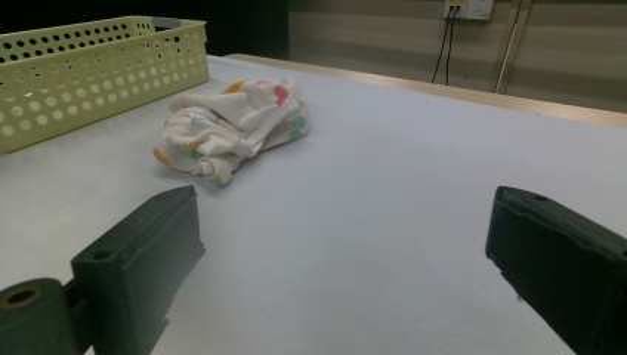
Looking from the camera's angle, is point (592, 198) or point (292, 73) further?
point (292, 73)

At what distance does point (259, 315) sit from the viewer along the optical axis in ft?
0.56

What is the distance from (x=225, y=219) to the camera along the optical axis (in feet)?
0.77

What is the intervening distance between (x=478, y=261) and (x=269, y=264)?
0.415 feet

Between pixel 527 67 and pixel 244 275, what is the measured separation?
1469 millimetres

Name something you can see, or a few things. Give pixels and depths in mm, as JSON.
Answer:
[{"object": "cloth", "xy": [229, 129], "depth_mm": 290}]

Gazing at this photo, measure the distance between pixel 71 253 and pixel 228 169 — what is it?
120 mm

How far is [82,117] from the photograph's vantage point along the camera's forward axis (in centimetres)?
36.7

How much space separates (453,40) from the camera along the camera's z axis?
1334mm

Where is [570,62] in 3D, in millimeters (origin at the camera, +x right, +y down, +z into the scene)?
(945, -420, 1172)

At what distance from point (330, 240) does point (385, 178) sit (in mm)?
83

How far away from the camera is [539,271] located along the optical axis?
3.00 inches

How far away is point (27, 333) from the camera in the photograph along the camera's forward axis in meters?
0.05

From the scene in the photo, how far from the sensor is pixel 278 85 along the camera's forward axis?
30.2 cm

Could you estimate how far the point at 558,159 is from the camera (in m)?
0.28

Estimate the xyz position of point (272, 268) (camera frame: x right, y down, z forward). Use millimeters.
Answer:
(-24, 56, 195)

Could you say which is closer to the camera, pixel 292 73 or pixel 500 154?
pixel 500 154
